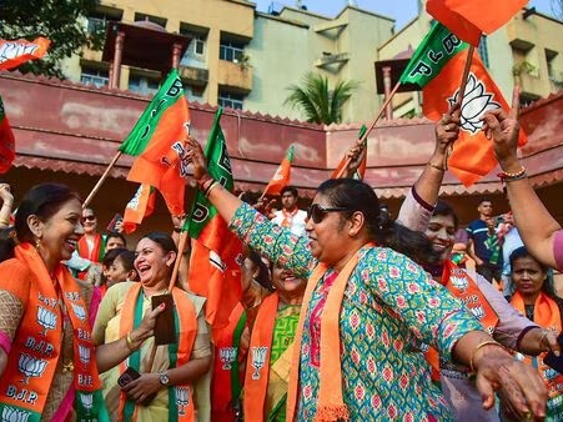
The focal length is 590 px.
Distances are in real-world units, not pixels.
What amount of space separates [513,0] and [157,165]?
234 cm

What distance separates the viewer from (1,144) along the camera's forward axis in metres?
5.20

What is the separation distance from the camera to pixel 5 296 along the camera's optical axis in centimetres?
209

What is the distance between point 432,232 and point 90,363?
2.05 m

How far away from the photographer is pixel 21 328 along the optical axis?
2149 millimetres

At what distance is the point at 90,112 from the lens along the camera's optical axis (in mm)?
9610

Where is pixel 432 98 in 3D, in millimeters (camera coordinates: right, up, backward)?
(1049, 785, -4109)

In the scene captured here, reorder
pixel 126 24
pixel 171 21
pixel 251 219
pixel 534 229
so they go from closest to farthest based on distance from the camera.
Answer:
pixel 534 229 < pixel 251 219 < pixel 126 24 < pixel 171 21

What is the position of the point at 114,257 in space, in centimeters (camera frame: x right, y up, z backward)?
(-141, -40, -491)

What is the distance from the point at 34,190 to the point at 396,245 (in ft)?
5.11

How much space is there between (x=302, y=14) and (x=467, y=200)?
59.0ft

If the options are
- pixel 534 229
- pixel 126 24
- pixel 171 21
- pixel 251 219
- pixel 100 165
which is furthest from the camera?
pixel 171 21

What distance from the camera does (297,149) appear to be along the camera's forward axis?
35.4ft

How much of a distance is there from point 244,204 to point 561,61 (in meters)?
25.0

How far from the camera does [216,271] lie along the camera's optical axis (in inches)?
150

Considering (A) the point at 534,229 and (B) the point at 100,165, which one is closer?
(A) the point at 534,229

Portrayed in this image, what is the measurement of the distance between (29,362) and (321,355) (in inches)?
43.3

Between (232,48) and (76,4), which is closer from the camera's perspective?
(76,4)

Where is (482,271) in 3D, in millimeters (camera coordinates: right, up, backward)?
(1857, -560, -5482)

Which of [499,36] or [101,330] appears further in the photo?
[499,36]

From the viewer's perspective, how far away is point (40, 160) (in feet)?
29.2

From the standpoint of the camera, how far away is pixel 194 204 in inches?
138

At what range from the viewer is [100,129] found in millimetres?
9568
